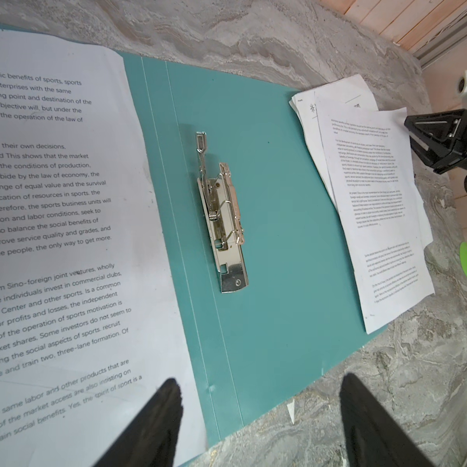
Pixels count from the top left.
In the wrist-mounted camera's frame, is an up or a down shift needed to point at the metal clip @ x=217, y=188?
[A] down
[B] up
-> [B]
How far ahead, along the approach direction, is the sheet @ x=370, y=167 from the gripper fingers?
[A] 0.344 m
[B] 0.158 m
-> [A]
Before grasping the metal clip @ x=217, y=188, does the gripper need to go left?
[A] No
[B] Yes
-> [B]
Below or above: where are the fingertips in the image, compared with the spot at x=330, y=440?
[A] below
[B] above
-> [B]
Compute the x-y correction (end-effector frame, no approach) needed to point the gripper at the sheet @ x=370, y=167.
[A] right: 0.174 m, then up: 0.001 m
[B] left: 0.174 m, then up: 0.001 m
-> [A]
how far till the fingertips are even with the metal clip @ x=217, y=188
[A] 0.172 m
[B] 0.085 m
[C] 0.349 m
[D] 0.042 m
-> [A]
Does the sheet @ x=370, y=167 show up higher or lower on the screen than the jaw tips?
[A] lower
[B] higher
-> [B]
